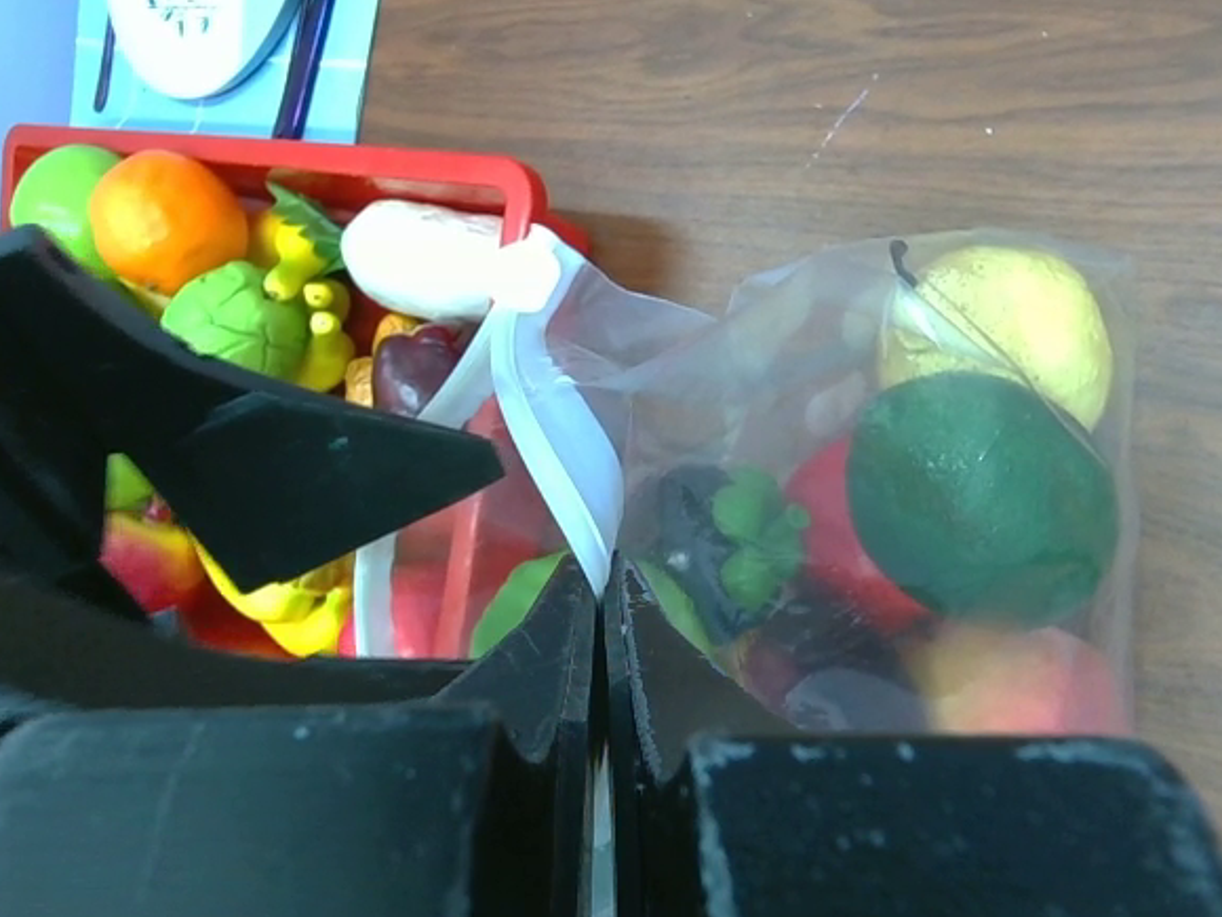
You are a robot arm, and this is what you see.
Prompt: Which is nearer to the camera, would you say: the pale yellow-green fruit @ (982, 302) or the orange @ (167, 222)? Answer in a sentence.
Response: From the camera's viewpoint, the closer of the pale yellow-green fruit @ (982, 302) and the orange @ (167, 222) is the pale yellow-green fruit.

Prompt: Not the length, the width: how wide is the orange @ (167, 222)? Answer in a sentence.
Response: The span of the orange @ (167, 222) from edge to edge is 73 mm.

